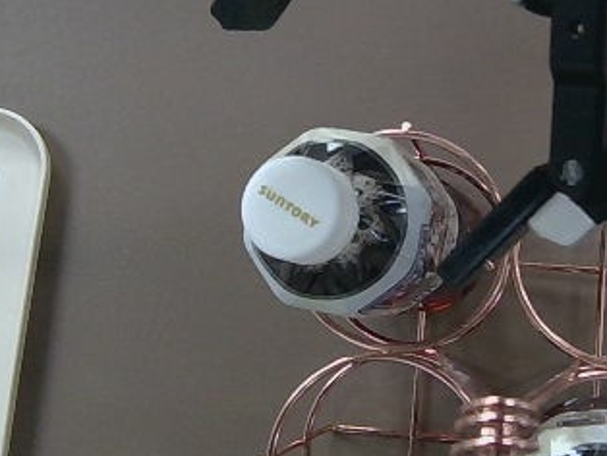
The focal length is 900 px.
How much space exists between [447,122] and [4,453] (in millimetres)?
282

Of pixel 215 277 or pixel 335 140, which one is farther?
pixel 215 277

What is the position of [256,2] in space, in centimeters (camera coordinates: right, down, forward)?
(-1.2, -5.5, 22.2)

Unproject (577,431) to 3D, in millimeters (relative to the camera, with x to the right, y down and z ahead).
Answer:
(93, 70, 301)

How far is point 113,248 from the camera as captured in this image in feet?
1.609

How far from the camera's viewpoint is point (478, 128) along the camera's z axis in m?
0.465

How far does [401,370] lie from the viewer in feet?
1.498

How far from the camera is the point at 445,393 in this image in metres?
0.451

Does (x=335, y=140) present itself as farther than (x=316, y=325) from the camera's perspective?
No

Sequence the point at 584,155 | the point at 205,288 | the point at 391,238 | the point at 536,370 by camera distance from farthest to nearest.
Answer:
the point at 205,288 > the point at 536,370 > the point at 391,238 > the point at 584,155

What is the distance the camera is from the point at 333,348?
1.522 feet

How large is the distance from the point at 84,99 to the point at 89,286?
0.334ft

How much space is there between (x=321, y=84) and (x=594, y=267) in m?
0.173

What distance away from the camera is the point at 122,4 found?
1.662ft

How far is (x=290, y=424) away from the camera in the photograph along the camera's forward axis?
0.463 meters

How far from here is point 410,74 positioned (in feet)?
1.556

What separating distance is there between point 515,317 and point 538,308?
1.3cm

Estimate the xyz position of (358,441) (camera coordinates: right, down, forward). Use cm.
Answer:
(2.8, 10.7, 45.6)

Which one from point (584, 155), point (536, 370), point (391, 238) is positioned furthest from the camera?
point (536, 370)

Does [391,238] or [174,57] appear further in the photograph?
[174,57]

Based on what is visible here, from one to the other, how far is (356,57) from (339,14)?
0.085 feet

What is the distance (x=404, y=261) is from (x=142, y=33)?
0.285 meters

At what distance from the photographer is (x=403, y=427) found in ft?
1.486
